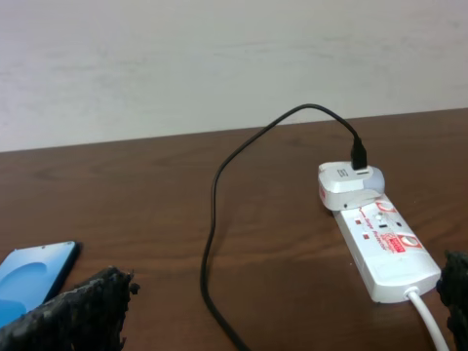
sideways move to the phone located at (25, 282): Left: 0.242 m.
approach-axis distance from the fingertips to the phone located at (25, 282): 0.160 m.
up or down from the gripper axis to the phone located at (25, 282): Down.
